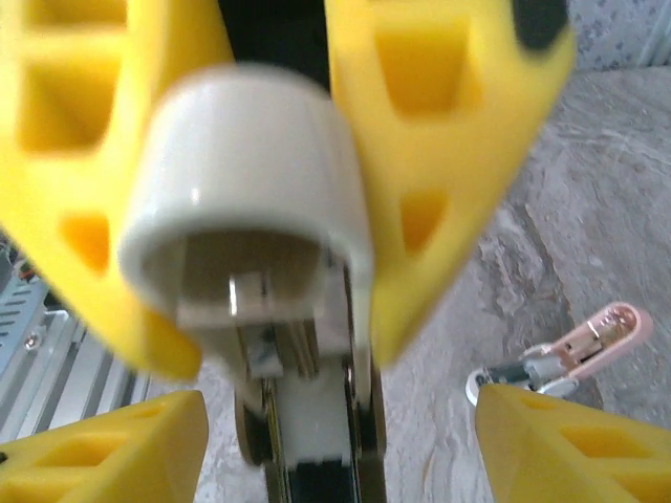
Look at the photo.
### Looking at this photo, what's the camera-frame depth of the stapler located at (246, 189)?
0.029 m

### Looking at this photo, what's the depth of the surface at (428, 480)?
0.237 m

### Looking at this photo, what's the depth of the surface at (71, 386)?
0.293 m

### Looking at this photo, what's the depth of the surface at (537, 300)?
0.323 m

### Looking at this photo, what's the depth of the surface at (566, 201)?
0.403 m

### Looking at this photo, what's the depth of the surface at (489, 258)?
0.356 m

